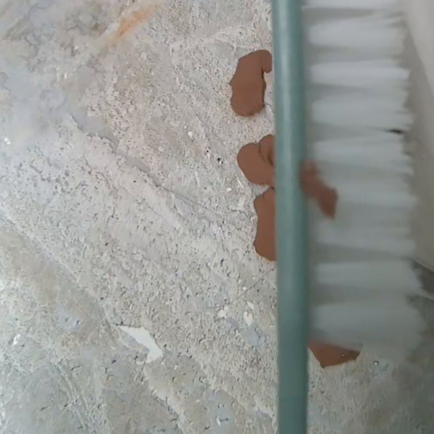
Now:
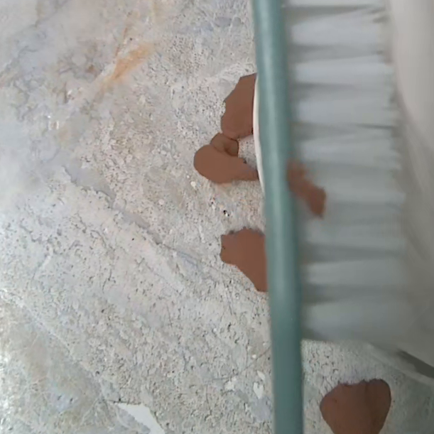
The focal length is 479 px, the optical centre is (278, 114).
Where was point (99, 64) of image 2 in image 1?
[103, 22]
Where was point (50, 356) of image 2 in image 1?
[58, 283]
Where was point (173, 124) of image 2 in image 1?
[172, 79]
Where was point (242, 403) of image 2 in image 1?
[233, 329]
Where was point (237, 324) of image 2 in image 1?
[229, 260]
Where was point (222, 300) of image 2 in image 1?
[216, 237]
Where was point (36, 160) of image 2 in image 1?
[45, 108]
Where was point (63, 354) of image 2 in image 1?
[70, 281]
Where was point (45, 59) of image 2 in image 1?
[54, 15]
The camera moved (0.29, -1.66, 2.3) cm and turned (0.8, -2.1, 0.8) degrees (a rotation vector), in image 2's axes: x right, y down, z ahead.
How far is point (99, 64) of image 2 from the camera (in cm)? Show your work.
Match in image 1: (103, 22)
Lens distortion: small, but non-square pixels can throw off triangulation
Depth by eye: about 20.9 cm
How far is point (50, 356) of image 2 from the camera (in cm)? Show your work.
Match in image 1: (58, 283)
Lens distortion: small, but non-square pixels can throw off triangulation
Depth by eye: about 19.3 cm
